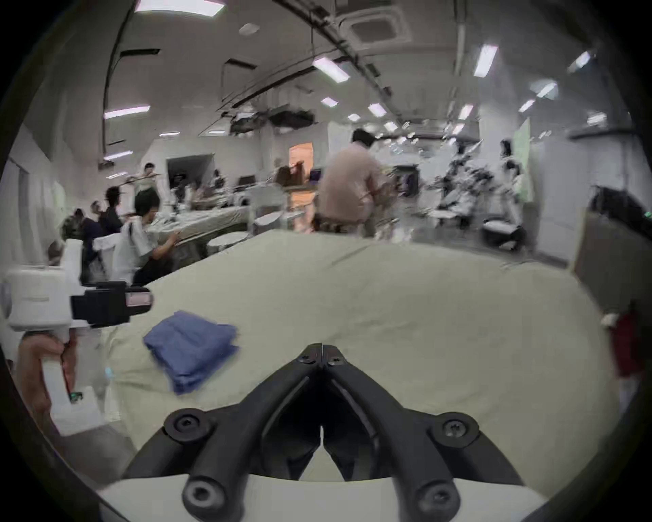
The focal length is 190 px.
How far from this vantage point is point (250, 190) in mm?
1637

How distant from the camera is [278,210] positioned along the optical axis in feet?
5.889

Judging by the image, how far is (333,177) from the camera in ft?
4.371

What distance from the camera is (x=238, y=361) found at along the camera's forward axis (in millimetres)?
331

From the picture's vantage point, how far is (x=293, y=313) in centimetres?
47.8

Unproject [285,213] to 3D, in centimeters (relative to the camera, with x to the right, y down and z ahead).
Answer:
(-36.2, -42.2, 165.3)

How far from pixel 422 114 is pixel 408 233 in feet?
21.296

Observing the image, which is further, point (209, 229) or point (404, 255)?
point (209, 229)

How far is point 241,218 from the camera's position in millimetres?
2024

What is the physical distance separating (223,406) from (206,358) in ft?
0.333

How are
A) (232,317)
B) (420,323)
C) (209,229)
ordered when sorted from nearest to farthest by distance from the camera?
(420,323) < (232,317) < (209,229)

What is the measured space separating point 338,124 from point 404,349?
7760mm

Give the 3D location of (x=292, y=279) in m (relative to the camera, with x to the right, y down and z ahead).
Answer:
(-0.111, 0.061, 0.641)

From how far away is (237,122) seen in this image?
5321 mm

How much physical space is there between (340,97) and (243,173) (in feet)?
15.679

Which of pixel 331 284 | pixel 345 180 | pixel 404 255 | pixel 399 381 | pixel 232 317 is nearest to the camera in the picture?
pixel 399 381

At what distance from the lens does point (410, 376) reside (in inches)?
11.18

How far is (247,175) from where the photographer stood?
650.7 cm

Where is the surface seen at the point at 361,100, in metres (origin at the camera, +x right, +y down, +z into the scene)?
(1.313, -5.955, 5.474)

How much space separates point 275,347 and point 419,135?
331.10 inches

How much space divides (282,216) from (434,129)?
767.9 cm

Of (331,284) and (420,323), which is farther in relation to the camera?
(331,284)

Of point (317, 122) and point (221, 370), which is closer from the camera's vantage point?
point (221, 370)
